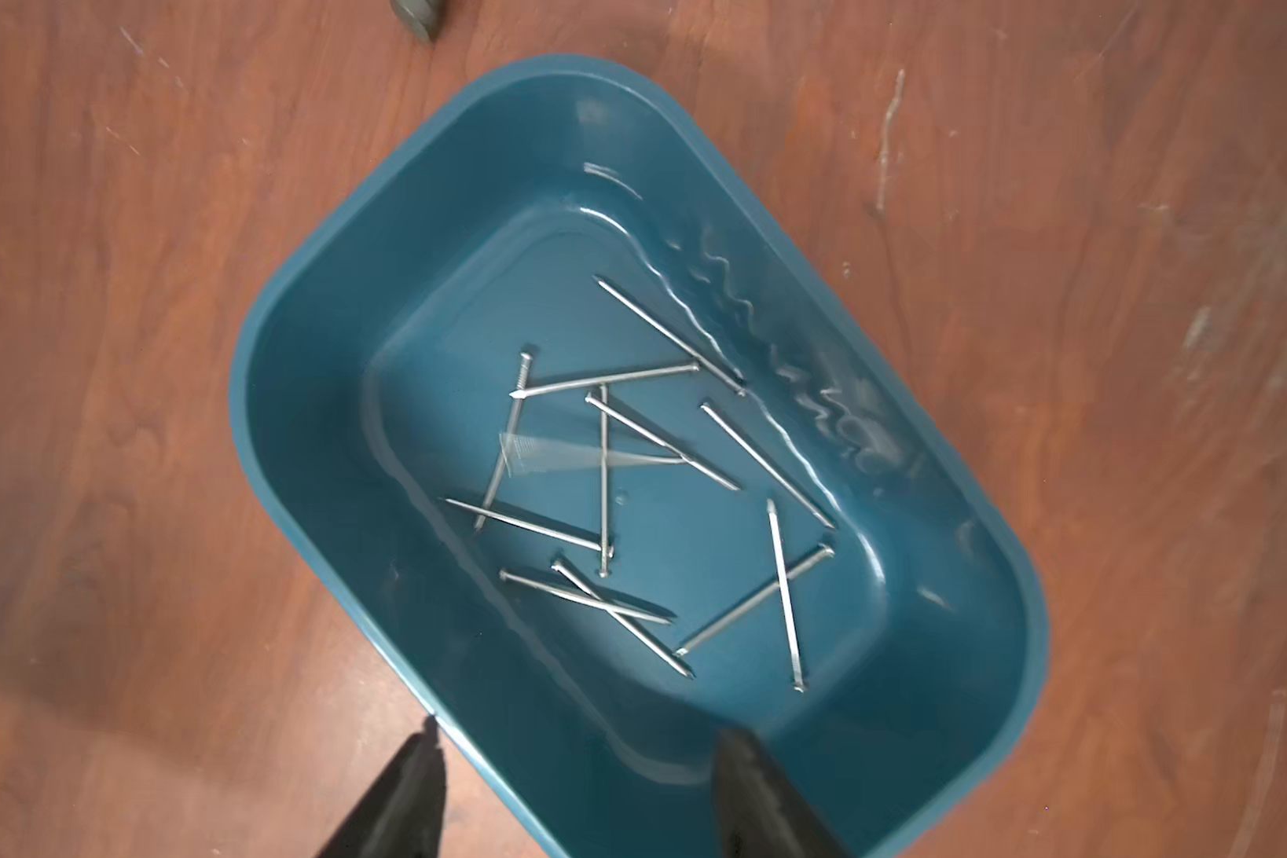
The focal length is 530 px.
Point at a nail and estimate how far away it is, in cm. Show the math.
Pixel: (507, 577)
Endpoints: (499, 574), (669, 623)
Size in the image = √((669 - 499)² + (623 - 574)²) = 177 px
Real size ≈ 7.4 cm
Distance from the camera = focal length · real size / size in the image = 530 · 7.4 / 177 = 22.2 cm
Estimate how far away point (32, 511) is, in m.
0.223
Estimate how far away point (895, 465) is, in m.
0.175
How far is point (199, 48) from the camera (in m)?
0.213
